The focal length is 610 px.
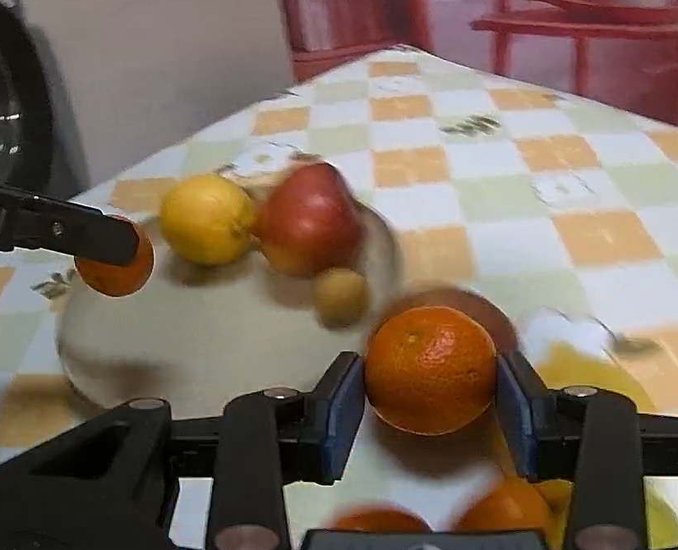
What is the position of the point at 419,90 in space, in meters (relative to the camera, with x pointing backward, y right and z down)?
(-0.552, 0.074, -0.173)

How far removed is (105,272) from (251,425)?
19.6 centimetres

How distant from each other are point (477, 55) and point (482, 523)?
79.9cm

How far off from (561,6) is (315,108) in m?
0.484

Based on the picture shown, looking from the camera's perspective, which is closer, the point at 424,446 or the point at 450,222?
the point at 424,446

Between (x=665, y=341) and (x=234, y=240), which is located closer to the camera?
(x=665, y=341)

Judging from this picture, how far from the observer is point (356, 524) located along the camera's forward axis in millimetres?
193

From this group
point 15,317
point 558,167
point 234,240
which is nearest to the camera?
point 234,240

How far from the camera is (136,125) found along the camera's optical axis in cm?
130.8

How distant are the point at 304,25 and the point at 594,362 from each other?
0.756 m

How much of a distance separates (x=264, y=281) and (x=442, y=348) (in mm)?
230

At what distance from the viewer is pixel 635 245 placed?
1.077 feet

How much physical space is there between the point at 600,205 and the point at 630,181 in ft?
0.127

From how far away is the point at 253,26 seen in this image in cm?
114.1

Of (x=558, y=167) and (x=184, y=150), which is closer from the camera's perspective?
(x=558, y=167)

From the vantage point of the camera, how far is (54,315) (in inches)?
14.53

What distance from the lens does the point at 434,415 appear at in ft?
0.436

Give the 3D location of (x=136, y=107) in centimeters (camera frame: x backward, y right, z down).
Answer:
(-127.9, -45.9, -35.9)

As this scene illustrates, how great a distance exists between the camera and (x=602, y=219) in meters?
0.353

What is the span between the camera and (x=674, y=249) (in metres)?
0.318

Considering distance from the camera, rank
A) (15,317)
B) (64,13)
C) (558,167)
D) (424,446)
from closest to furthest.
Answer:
(424,446)
(15,317)
(558,167)
(64,13)

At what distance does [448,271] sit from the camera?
341 millimetres

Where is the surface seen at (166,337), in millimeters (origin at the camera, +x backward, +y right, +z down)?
(-327, -95, 35)
